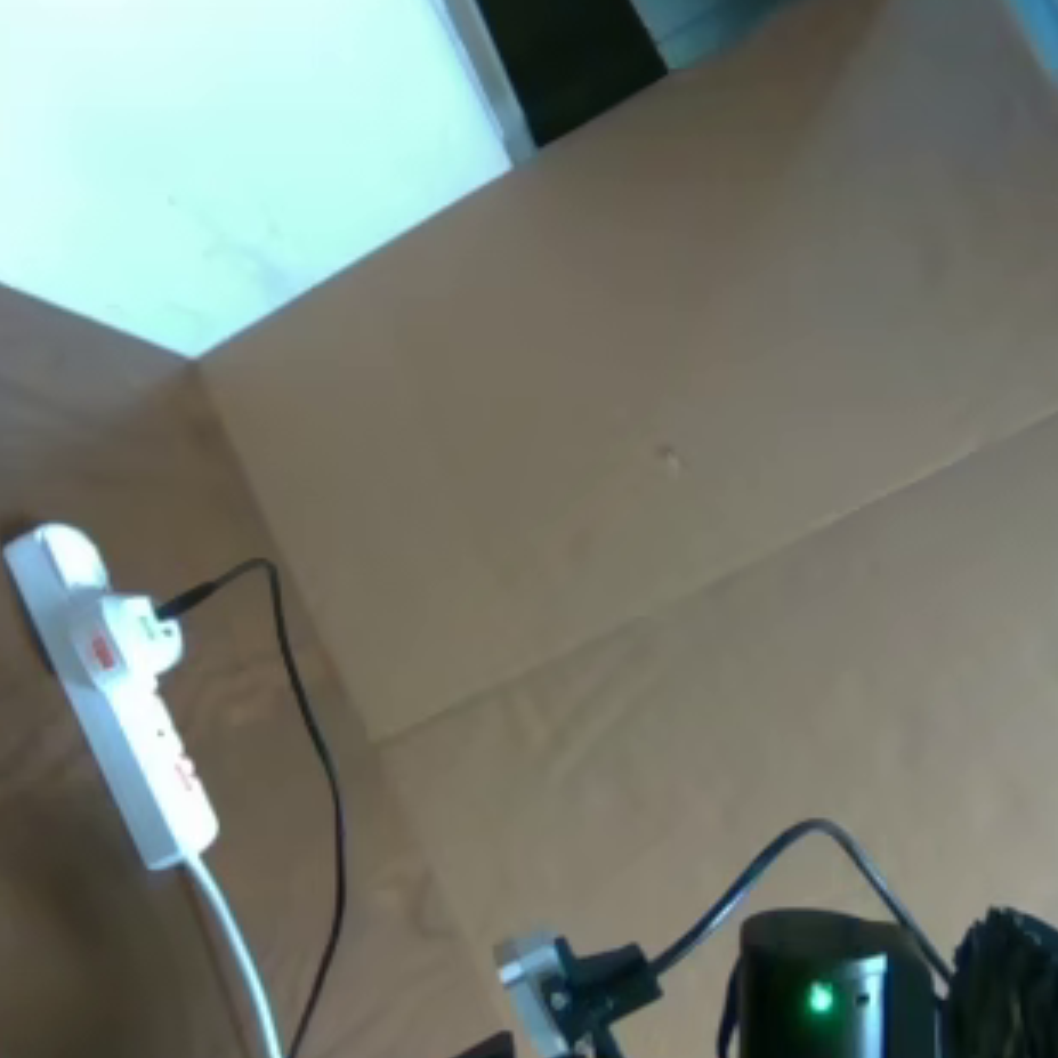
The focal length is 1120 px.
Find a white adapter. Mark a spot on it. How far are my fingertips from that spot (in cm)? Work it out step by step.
Where the fingertips would meet: at (444, 968), depth ~ 9.5 cm
White adapter: at (111, 641), depth ~ 60.9 cm
Ahead = object depth - fingertip depth = 60.9 - 9.5 = 51.4 cm
Right of the fingertips ~ -18.8 cm
Down from the fingertips ~ 0.3 cm
Straight-line distance = sqrt(ahead**2 + right**2 + down**2) = sqrt(51.4**2 + (-18.8)**2 + 0.3**2) = 54.7 cm
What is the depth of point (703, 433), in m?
0.957
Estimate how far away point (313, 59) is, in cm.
71.9
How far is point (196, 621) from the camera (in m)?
0.833
